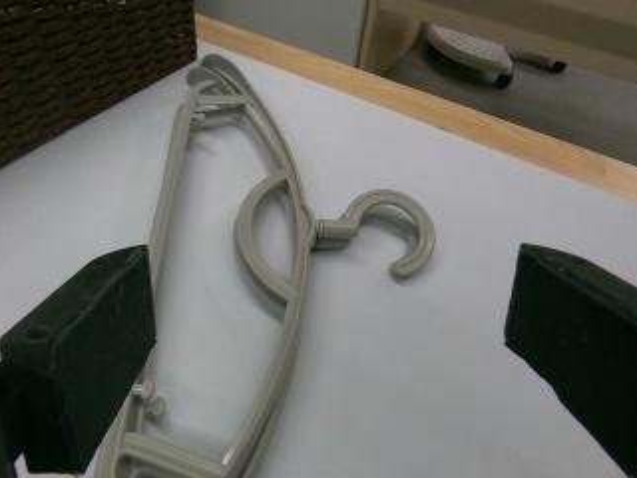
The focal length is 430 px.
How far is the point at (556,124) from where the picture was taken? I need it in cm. Around 161.2cm.
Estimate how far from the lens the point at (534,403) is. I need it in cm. Around 24.6cm.
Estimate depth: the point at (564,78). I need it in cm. Around 186.2cm.
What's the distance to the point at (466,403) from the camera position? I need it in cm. Around 24.2cm.
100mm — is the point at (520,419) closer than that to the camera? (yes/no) No.
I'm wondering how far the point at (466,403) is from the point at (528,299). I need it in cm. Around 16.9cm.
